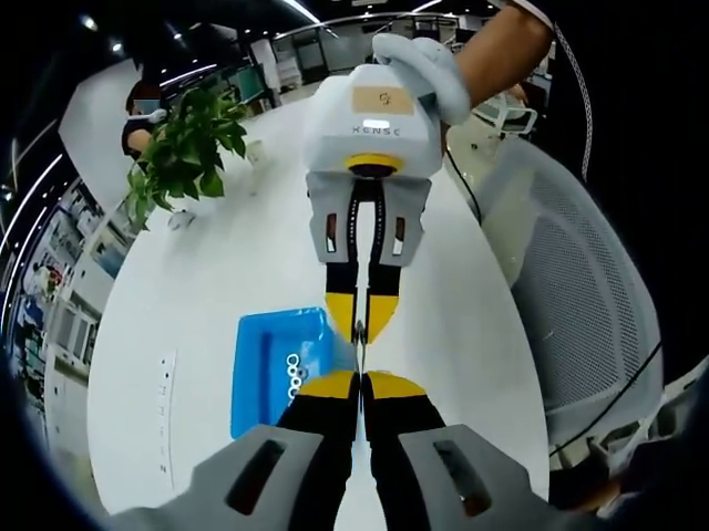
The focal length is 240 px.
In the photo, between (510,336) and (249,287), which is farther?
(249,287)

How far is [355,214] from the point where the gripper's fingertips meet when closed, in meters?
0.107

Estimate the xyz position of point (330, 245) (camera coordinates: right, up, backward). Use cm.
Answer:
(-2.0, 1.5, -16.1)

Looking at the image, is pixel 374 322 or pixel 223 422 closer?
pixel 374 322

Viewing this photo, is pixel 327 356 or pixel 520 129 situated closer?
pixel 327 356

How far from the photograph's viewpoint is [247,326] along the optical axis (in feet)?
0.915

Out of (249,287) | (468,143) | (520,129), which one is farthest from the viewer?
(468,143)

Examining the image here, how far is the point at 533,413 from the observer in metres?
0.181

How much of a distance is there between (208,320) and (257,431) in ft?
1.262

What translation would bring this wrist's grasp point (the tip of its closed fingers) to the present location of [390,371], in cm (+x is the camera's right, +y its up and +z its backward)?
(3.3, -6.6, -14.3)

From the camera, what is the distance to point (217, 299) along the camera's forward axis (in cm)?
37.4

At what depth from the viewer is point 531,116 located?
1208 mm

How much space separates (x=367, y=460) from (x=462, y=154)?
2.248 metres

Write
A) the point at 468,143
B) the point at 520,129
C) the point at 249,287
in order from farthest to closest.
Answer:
the point at 468,143 → the point at 520,129 → the point at 249,287

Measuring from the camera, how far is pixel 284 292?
14.01 inches

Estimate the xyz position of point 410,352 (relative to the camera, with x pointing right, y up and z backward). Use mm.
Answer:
(62, -105, -268)

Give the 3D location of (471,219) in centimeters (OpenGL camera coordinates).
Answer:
(19.6, 8.3, -37.3)

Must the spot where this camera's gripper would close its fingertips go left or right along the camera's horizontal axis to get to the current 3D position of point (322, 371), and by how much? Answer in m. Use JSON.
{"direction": "left", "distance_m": 0.043}

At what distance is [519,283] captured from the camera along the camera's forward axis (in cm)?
31.8

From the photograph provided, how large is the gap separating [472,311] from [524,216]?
0.184 m

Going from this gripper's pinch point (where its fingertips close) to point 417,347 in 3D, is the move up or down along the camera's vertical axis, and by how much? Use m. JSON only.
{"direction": "down", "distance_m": 0.041}

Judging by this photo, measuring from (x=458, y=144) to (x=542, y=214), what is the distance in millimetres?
2122

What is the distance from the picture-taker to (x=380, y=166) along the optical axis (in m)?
0.098

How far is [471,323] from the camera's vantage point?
0.272m

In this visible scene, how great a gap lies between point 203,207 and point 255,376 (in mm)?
594

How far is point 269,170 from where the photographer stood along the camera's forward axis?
2.059 ft

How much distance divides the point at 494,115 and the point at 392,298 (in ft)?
6.539
